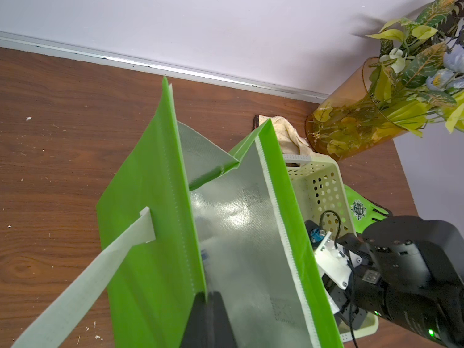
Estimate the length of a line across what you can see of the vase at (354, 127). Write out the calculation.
Actual span ~ 14.6 cm
Opposite edges: (338, 88), (364, 150)
Apparent span = sqrt((364 - 338)**2 + (150 - 88)**2) = 67 px
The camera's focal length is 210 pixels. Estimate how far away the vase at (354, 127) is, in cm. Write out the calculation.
Distance from the camera = focal length * actual span / apparent span = 210 * 14.6 / 67 = 45.8 cm
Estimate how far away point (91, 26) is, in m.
0.412
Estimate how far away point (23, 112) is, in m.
0.371
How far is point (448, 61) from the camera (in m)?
0.330
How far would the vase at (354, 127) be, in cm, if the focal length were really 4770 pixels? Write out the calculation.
Distance from the camera = focal length * actual span / apparent span = 4770 * 14.6 / 67 = 1039.4 cm
